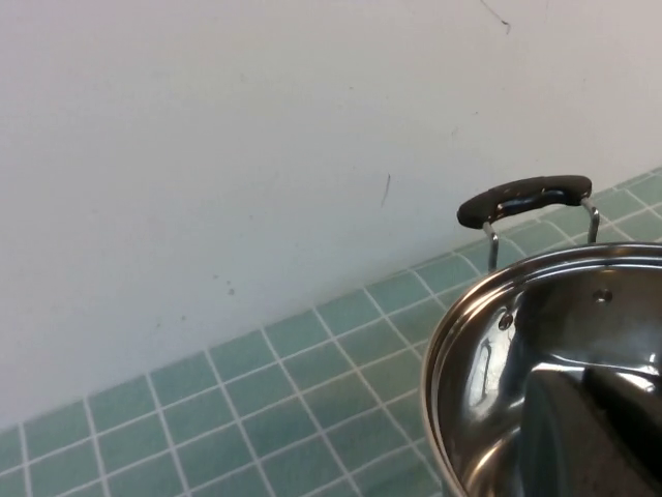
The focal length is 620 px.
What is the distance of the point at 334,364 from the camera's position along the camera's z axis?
1.725ft

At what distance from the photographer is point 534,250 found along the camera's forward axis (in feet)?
2.003

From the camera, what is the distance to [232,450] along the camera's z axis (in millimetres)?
467

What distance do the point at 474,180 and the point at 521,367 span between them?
0.771 ft

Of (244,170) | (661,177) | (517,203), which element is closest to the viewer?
(517,203)

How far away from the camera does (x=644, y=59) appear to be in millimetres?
556

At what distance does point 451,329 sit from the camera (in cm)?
34.7

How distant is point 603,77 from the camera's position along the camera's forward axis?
550 mm

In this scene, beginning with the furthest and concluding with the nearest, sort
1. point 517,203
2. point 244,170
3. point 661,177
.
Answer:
1. point 661,177
2. point 244,170
3. point 517,203

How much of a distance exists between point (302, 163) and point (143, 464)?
0.259m

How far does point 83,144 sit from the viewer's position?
42.0cm

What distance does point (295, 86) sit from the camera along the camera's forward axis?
17.93 inches

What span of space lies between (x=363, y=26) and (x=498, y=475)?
31.4 cm

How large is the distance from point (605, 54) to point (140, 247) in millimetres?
417

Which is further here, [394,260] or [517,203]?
[394,260]

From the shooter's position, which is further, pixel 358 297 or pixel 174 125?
pixel 358 297

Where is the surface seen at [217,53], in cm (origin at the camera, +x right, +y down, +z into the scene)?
(-7.4, -13.6, 42.0)

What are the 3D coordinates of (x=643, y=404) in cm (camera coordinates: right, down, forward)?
(4.8, 2.2, 9.5)

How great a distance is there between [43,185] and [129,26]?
0.122 metres

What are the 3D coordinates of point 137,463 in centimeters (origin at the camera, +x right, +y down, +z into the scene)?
(-14.2, 15.4, 46.9)

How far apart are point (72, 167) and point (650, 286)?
37.3 centimetres

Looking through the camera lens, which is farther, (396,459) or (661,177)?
(661,177)

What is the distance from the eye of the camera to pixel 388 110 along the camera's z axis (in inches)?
19.73
